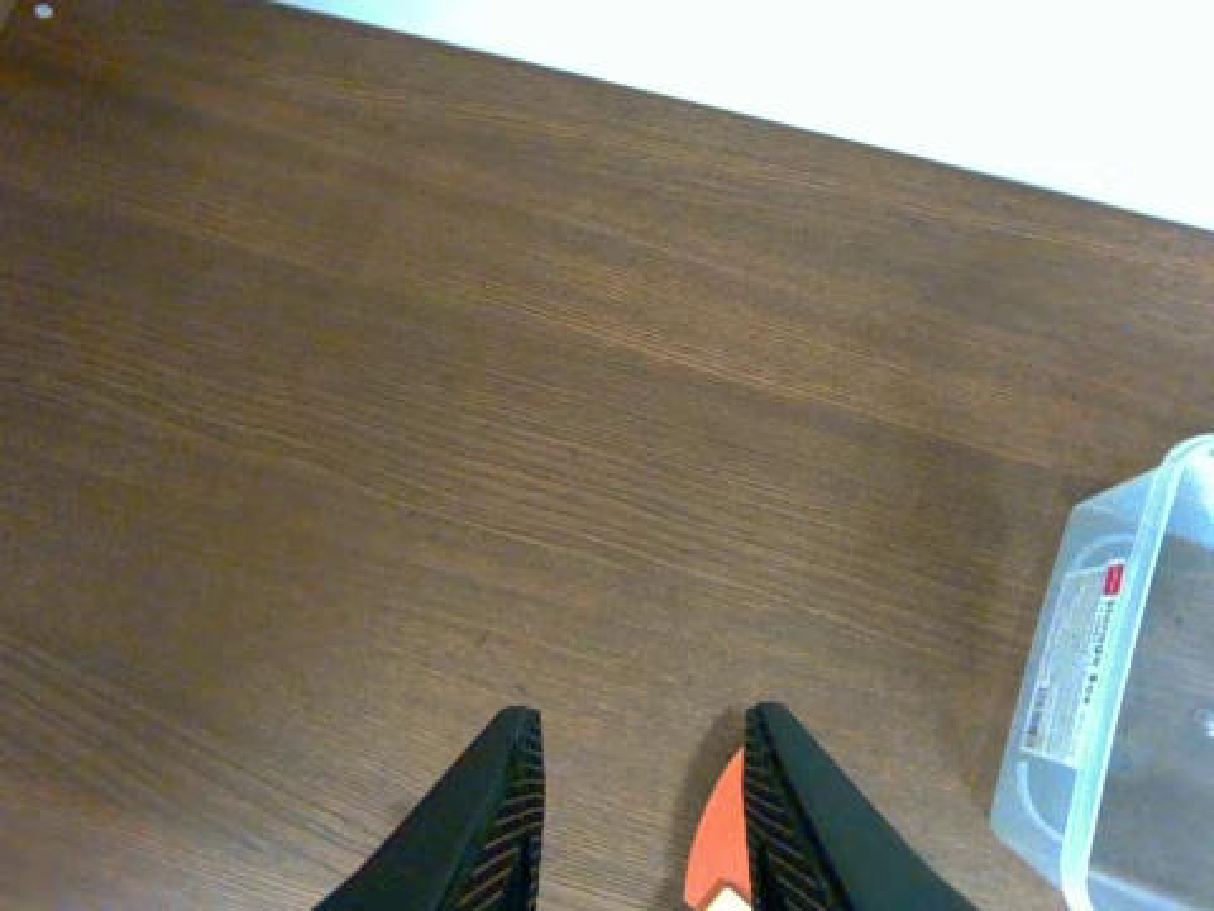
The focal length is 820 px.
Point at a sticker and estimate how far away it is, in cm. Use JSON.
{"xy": [1078, 649], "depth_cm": 33.4}
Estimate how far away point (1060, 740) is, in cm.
32.1
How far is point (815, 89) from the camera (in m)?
0.42
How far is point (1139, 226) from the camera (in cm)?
43.1
